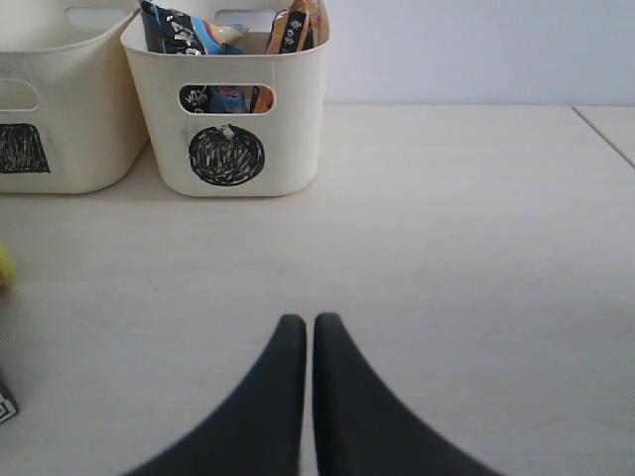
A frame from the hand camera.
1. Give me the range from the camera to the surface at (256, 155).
That's 44.0 cm.
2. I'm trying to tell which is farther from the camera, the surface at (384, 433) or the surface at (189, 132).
The surface at (189, 132) sits farther back.
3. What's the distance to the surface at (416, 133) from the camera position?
Around 59.8 cm.
